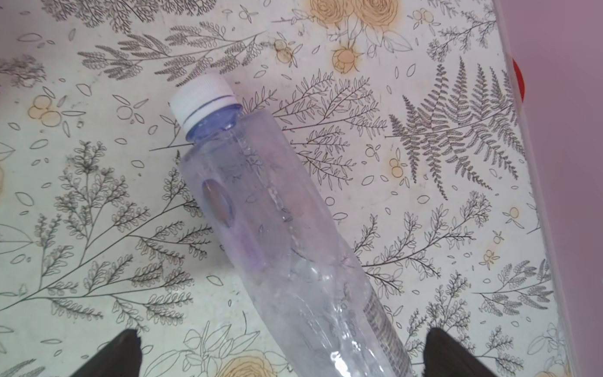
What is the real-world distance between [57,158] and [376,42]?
8.67 inches

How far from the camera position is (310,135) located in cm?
19.7

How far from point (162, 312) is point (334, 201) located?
0.120 meters

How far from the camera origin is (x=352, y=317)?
0.143 metres

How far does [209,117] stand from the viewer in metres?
0.138

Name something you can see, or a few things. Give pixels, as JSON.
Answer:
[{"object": "bluish clear bottle", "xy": [276, 243]}]

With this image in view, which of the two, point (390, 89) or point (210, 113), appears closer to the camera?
point (210, 113)

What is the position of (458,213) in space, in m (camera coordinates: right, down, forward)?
(0.115, 0.017, 0.226)

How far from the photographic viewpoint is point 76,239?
14.9 cm

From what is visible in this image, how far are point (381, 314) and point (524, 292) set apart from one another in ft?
0.509

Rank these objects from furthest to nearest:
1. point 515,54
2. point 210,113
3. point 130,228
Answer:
point 515,54, point 130,228, point 210,113

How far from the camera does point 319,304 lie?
0.142 m

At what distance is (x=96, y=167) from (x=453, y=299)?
0.244 m

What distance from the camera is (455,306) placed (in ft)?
0.707

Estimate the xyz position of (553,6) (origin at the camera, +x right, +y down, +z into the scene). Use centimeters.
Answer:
(23.1, -15.7, 28.2)

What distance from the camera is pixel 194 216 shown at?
0.552 feet

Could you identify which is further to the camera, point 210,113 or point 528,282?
point 528,282

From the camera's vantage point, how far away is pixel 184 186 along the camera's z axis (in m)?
0.168
